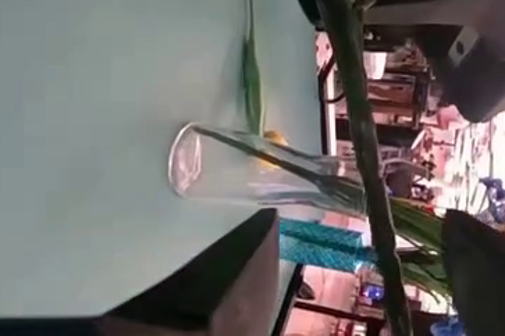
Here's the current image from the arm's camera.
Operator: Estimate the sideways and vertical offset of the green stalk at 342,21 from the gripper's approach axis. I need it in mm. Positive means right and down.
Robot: -5, -47
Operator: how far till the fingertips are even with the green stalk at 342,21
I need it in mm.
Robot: 26
